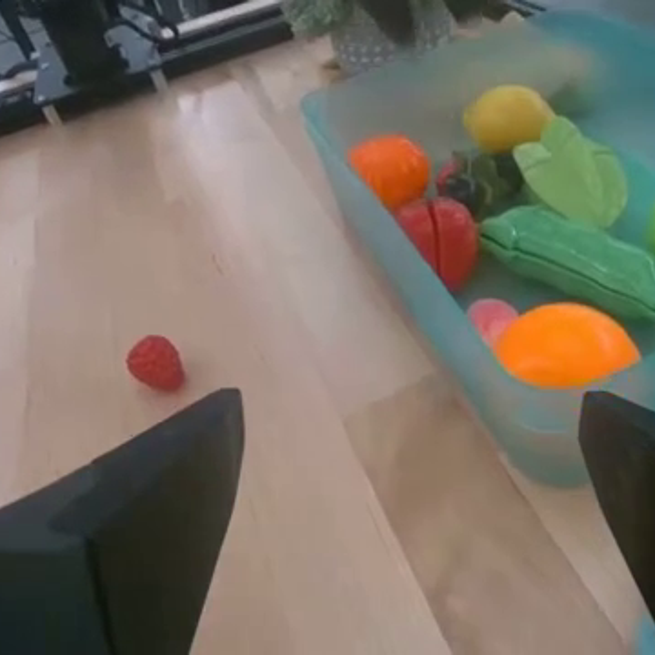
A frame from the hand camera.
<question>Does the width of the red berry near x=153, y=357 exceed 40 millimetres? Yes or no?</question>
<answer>no</answer>
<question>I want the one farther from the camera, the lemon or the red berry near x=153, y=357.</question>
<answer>the lemon</answer>
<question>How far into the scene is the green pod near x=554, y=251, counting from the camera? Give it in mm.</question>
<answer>~267 millimetres</answer>
